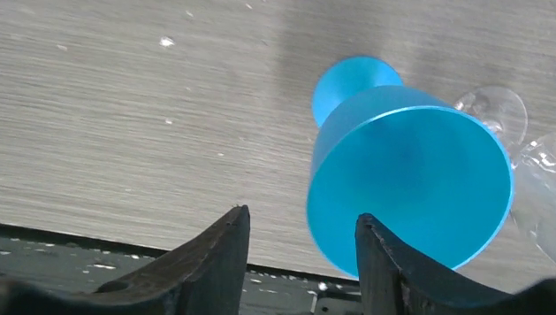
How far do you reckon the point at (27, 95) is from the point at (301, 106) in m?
roughly 0.224 metres
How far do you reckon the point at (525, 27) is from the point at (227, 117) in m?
roughly 0.238 metres
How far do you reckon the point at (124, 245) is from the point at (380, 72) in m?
roughly 0.285 metres
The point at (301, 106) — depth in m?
roughly 0.311 metres
